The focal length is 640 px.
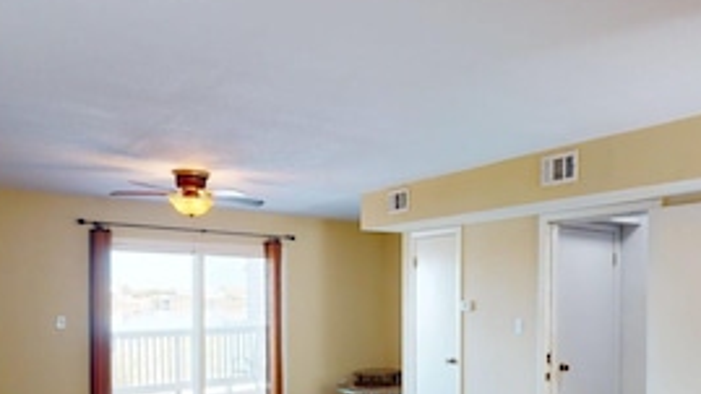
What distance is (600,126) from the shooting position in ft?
12.2

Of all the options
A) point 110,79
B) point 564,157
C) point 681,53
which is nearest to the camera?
point 681,53

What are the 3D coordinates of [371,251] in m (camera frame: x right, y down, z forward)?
(0.33, 0.73, 8.37)

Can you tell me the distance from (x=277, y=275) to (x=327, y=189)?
195cm

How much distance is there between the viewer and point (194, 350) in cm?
729

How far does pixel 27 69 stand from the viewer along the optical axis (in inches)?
131

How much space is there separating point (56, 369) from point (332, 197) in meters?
3.02

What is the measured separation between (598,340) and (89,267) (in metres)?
4.82

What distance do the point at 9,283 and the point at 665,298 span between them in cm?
569

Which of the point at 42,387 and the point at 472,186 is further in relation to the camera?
the point at 42,387

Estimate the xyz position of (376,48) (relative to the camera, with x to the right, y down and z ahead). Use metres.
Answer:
(0.14, -0.58, 2.77)

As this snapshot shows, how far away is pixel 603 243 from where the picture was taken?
16.7ft

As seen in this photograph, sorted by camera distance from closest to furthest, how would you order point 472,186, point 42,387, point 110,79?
point 110,79, point 472,186, point 42,387

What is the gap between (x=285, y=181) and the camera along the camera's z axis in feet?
18.7

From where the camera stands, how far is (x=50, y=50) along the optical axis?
3092mm

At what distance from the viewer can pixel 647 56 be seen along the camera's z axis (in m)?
2.62

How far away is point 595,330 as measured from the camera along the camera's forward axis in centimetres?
489

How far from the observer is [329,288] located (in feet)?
26.2

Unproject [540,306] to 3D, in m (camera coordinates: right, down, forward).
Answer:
(1.42, 0.81, 4.53)

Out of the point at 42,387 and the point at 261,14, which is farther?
the point at 42,387

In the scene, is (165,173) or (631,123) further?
(165,173)

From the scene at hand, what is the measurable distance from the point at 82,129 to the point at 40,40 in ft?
4.50

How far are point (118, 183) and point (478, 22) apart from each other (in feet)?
14.3
